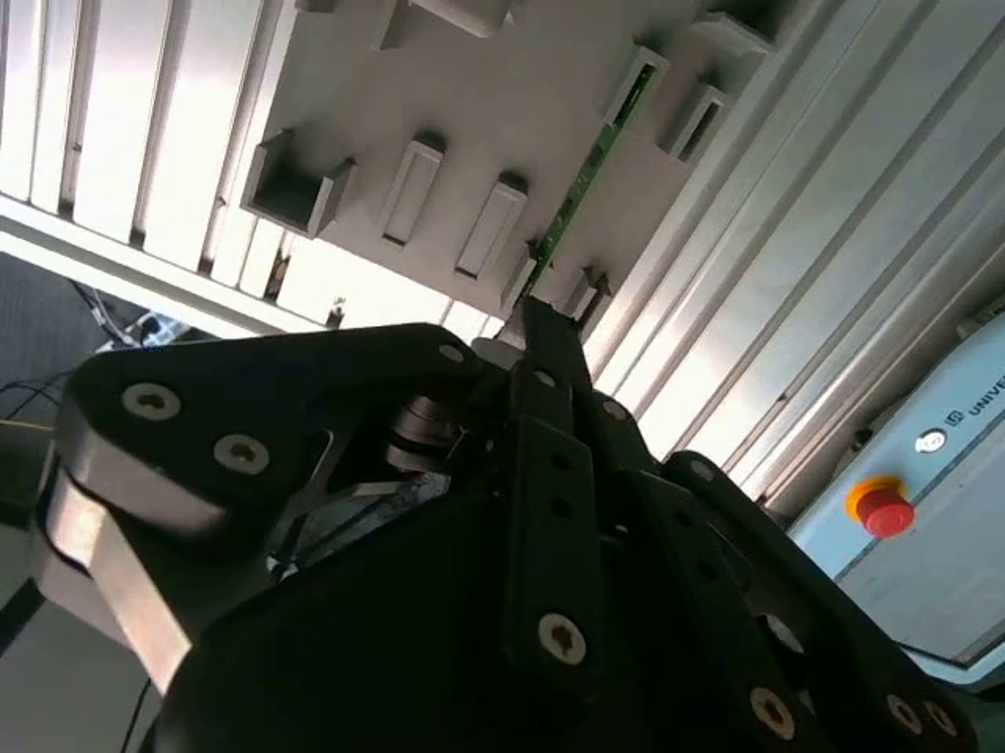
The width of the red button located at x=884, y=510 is 1.2in.
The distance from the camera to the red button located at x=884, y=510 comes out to 14.4in.
